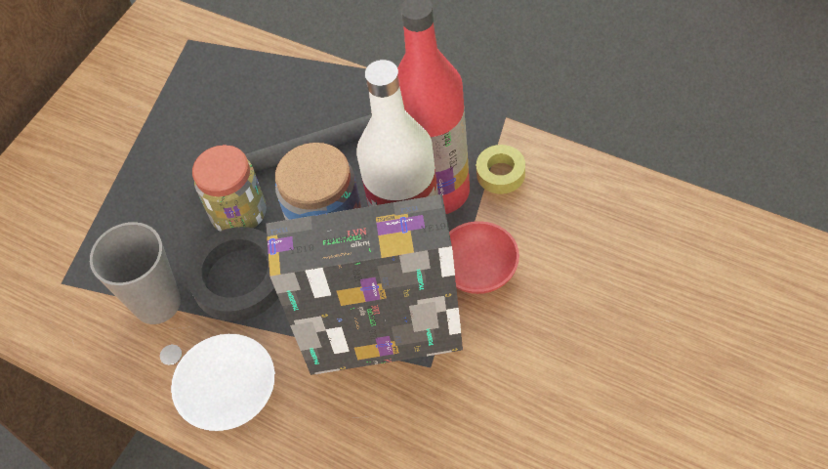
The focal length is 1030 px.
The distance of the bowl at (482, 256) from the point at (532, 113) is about 123 cm.
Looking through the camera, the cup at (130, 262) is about 115 cm away.
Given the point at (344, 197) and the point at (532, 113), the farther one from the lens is the point at (532, 113).
